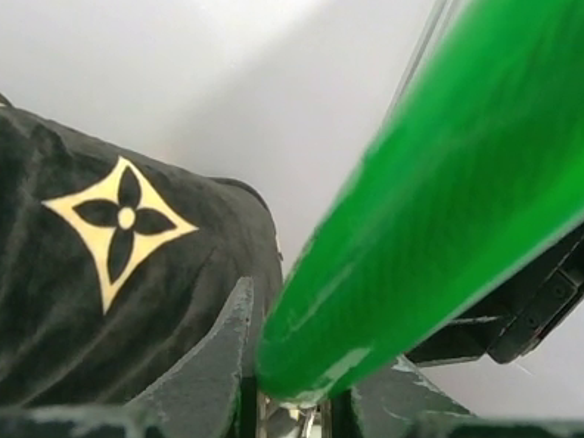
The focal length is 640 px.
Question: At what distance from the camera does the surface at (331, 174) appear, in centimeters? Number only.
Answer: 105.7

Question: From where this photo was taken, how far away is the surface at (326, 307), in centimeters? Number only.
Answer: 8.2

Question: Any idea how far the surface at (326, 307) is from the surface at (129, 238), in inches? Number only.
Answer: 20.9

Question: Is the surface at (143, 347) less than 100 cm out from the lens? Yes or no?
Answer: Yes

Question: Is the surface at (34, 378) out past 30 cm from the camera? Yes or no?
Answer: Yes

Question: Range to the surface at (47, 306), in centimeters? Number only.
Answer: 52.2

